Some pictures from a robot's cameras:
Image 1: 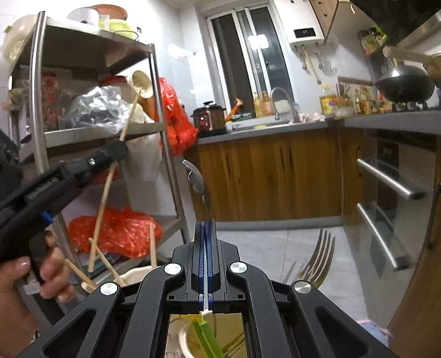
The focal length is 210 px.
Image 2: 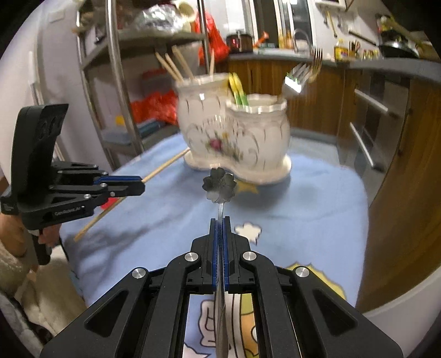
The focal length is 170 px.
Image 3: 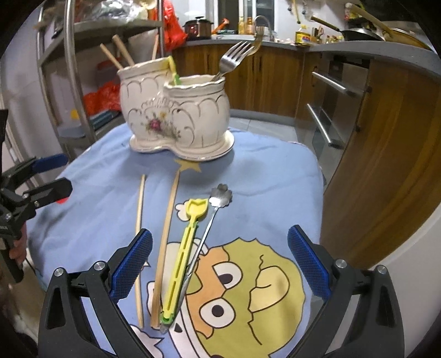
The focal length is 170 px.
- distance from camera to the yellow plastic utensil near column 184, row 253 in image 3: 0.15 meters
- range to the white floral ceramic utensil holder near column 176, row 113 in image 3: 0.19 meters
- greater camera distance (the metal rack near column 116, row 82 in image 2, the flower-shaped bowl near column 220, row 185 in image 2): the metal rack
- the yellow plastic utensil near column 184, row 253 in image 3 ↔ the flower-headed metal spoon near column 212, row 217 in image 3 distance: 0.05 meters
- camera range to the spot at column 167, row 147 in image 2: 0.36 meters
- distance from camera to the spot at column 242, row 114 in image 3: 1.55 meters
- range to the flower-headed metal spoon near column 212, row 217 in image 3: 0.18 meters
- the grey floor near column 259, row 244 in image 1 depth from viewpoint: 1.41 meters
